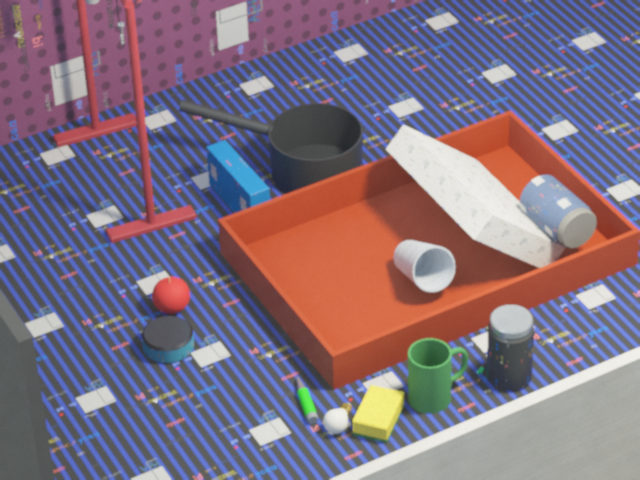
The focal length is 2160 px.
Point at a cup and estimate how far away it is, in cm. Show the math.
Pixel: (425, 264)
Opposite edges: (403, 242), (448, 282)
Apparent size = sqrt((448 - 403)**2 + (282 - 242)**2) = 60 px
Physical size ~ 10.5 cm
Depth = focal length * physical size / apparent size = 2160 * 10.5 / 60 = 378.0 cm
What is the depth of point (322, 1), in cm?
420.7
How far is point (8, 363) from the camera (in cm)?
291.4
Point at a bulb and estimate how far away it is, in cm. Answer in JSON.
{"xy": [337, 419], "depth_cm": 339.2}
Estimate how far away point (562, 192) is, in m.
3.651
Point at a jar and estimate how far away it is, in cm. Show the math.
Pixel: (558, 211)
Opposite edges: (527, 184), (588, 238)
Apparent size = sqrt((588 - 527)**2 + (238 - 184)**2) = 81 px
Physical size ~ 14.1 cm
Depth = focal length * physical size / apparent size = 2160 * 14.1 / 81 = 376.0 cm
